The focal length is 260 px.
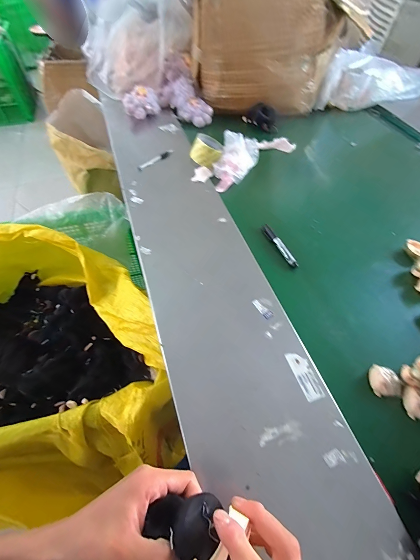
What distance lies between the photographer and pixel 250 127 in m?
0.949

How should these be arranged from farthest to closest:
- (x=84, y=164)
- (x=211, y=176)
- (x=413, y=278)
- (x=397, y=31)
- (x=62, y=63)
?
(x=397, y=31), (x=62, y=63), (x=84, y=164), (x=211, y=176), (x=413, y=278)

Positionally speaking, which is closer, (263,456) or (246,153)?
(263,456)

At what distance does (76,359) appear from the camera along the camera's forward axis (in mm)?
637

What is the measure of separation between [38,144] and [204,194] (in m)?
1.697

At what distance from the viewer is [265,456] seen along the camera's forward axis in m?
0.373

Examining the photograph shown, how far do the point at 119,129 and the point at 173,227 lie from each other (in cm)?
55.1

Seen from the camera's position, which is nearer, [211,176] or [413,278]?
[413,278]

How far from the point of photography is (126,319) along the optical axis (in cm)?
60.2

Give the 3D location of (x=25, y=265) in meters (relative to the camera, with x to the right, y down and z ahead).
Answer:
(-0.618, -0.048, 0.881)

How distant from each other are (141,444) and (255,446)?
0.892 ft

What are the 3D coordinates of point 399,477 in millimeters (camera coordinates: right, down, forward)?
(278, 291, 386)

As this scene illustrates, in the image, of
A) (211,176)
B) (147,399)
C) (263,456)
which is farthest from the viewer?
(211,176)

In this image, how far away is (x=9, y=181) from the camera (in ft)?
5.600

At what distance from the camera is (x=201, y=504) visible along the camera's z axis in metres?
0.234

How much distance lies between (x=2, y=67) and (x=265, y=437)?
287.1cm

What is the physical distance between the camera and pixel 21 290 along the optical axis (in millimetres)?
852

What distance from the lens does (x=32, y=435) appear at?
525 millimetres

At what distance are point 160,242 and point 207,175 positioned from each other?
0.281 metres

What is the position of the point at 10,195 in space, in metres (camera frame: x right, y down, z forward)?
(-1.295, -0.549, 1.704)

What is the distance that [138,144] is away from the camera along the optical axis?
0.874 m

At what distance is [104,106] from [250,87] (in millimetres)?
552
